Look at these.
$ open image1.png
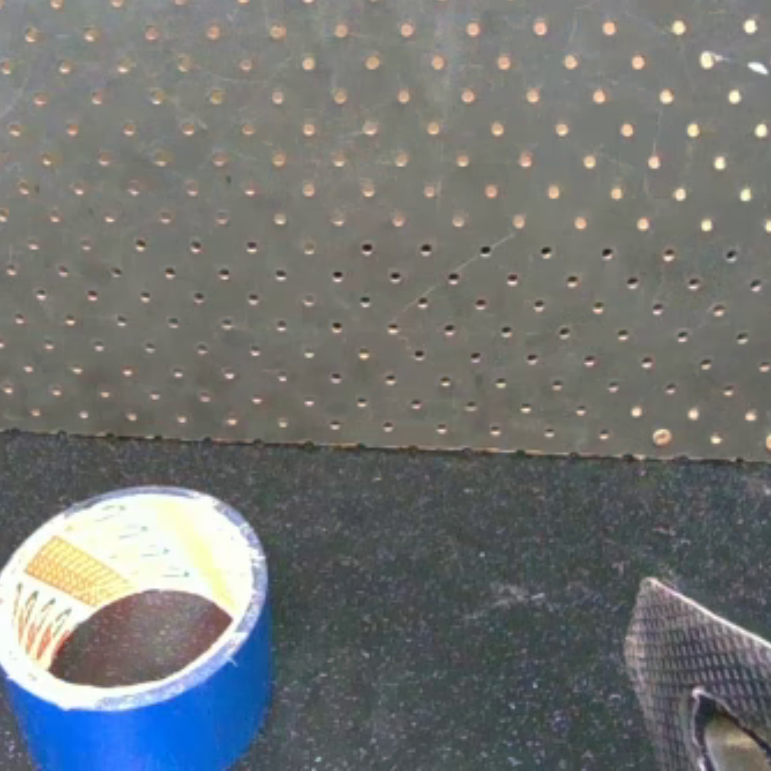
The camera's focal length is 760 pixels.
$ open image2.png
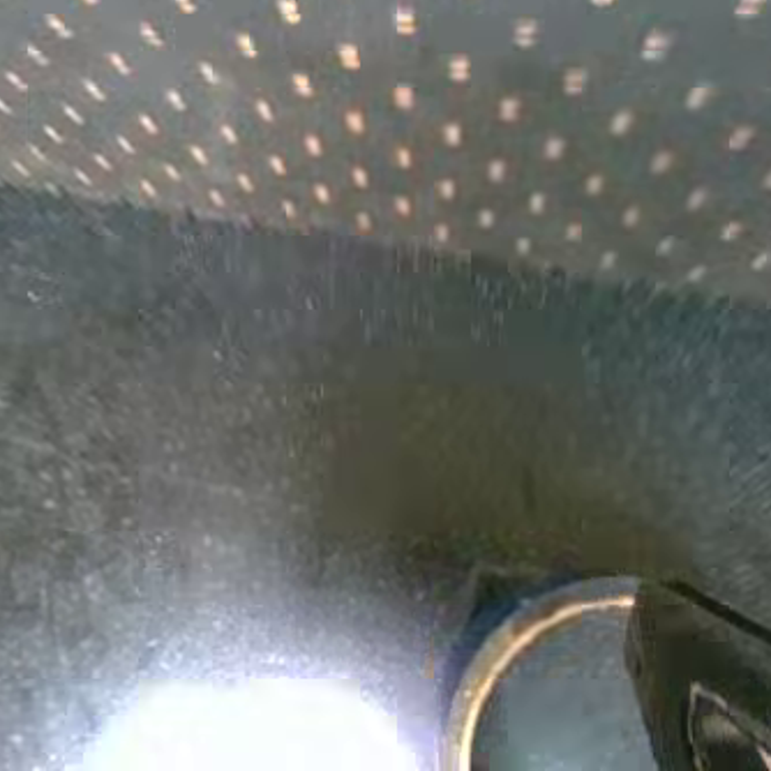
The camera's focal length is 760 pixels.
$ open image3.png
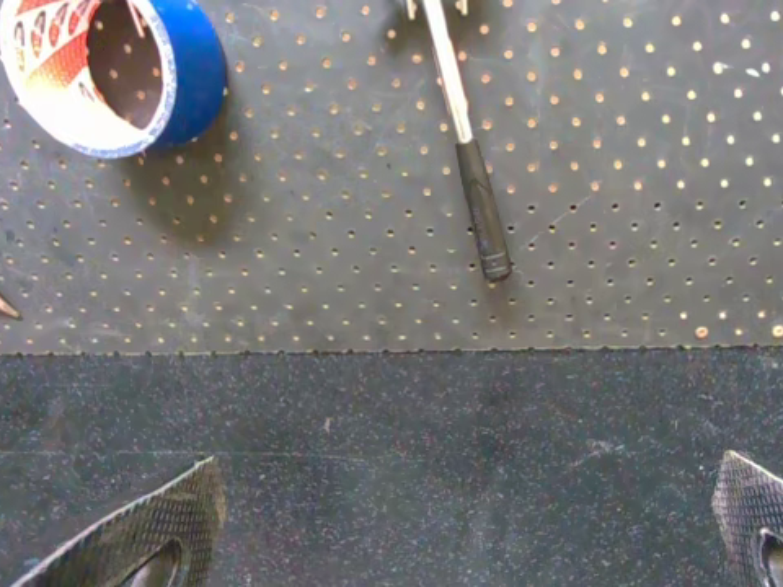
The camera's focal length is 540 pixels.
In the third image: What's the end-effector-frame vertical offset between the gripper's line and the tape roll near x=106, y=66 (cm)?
4.7 cm up
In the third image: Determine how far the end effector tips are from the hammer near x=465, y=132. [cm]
Around 24.3 cm
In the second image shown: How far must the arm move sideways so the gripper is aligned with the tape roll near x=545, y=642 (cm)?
7.6 cm to the right
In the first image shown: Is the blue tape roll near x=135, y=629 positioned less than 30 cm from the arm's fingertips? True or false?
True
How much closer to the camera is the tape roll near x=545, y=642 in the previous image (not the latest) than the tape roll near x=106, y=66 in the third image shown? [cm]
9.0 cm
